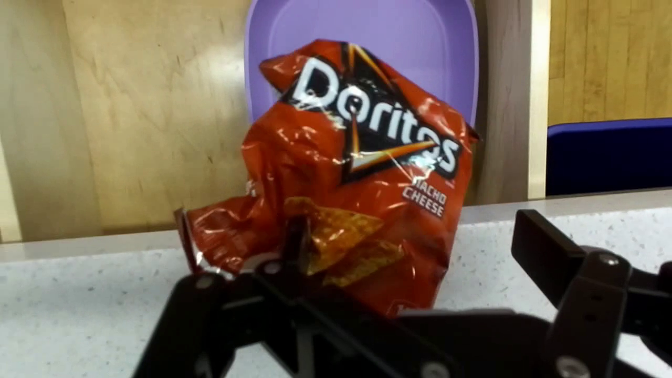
What's the depth of the point at 71,153 in this frame? Use a full sentence.
Answer: The camera sees the point at 71,153 at a depth of 31.3 cm.
Which object, the point at 387,223 or the point at 342,19, has more distance to the camera? Use a full sentence.
Answer: Out of the point at 387,223 and the point at 342,19, the one further from the camera is the point at 342,19.
How far is the point at 531,164 from me, looking through this camera? Use a full sentence.
Answer: The camera sees the point at 531,164 at a depth of 27.0 cm.
Tell me the distance from the camera to the point at 356,175. Use a full sentence.
Answer: The point at 356,175 has a depth from the camera of 15.9 cm.
depth from camera for the point at 34,210
Use a full sentence.
Answer: The scene depth at the point at 34,210 is 26.8 cm.
Work out how far the point at 177,156 is from the camera's viewpoint. Use a full sentence.
Answer: The scene depth at the point at 177,156 is 33.9 cm.
